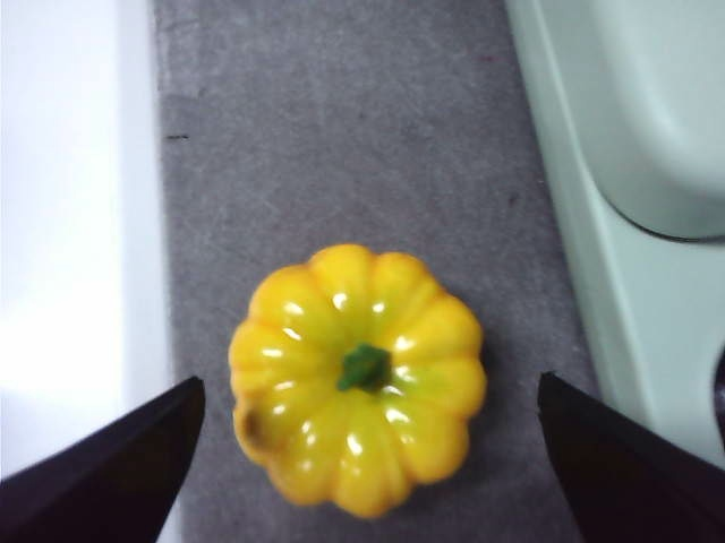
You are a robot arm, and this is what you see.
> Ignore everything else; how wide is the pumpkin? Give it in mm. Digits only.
70
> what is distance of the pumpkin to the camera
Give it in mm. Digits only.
133
